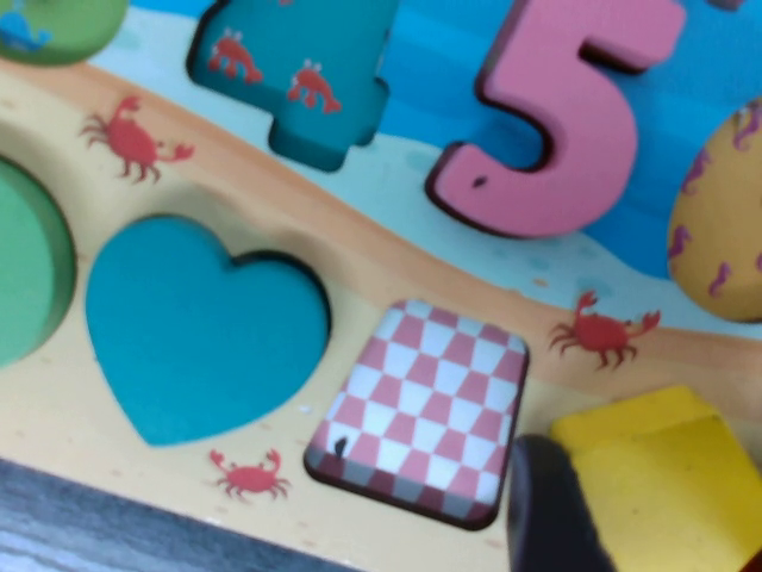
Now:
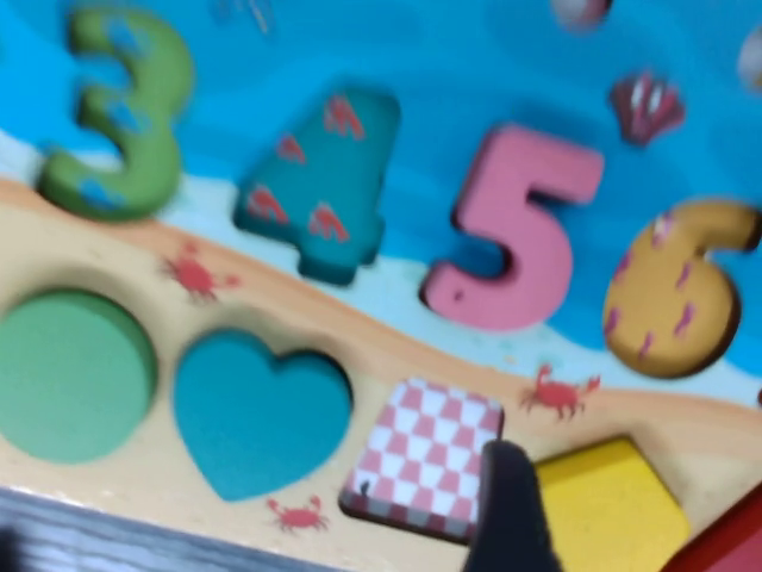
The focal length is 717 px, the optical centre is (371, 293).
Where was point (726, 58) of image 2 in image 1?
out of view
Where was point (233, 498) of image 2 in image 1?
[161, 443]
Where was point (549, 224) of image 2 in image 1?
[607, 93]
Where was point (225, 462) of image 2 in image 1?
[157, 392]
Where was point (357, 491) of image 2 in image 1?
[330, 450]
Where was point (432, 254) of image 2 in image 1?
[449, 136]
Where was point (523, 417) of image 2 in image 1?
[553, 362]
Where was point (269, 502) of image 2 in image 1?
[212, 454]
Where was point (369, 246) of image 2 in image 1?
[366, 121]
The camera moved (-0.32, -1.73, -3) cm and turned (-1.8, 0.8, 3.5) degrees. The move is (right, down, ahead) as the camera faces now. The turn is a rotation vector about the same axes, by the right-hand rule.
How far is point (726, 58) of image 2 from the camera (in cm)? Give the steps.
In image 1: out of view, so can't triangulate
Depth: about 11.7 cm
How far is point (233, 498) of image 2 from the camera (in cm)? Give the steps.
In image 1: (161, 443)
Lens distortion: small
Without the rotation = (161, 443) rotated by (1.8, -0.8, -3.5) degrees = (160, 433)
Disparity in x = 160 - 233 = -73 px
Pixels from centre = 160 - 371 = -211 px
Depth = (focal length * move right - pixels from centre * move ahead) / disparity = (717 * (-0.32) - (-211) * (-3)) / (-73) = (-229.44 - 633) / (-73) = -862.44 / (-73) = 11.8 cm
